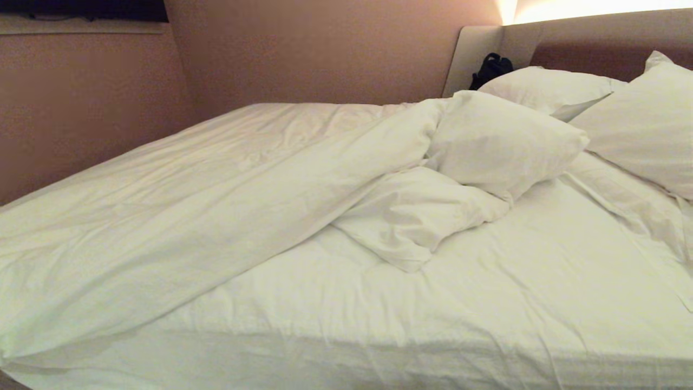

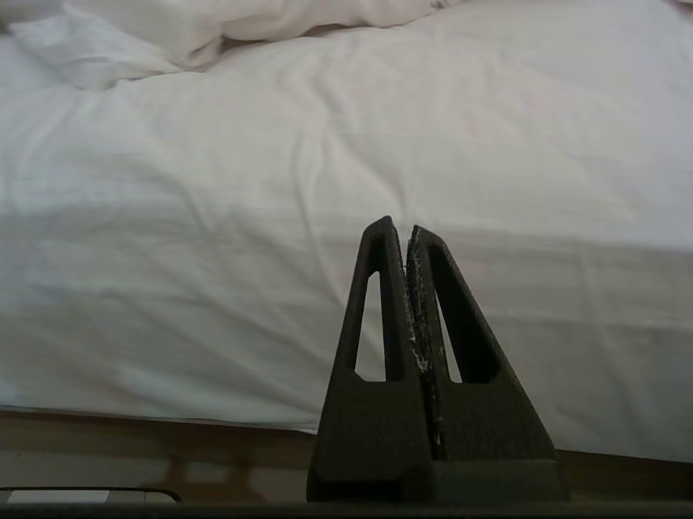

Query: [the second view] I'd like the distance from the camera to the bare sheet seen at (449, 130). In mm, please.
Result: 326 mm
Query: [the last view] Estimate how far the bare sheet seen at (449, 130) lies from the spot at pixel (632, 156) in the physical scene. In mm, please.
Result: 121 mm
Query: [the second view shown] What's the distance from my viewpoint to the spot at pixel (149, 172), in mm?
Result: 324 mm
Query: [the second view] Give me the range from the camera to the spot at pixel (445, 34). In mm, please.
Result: 475 mm
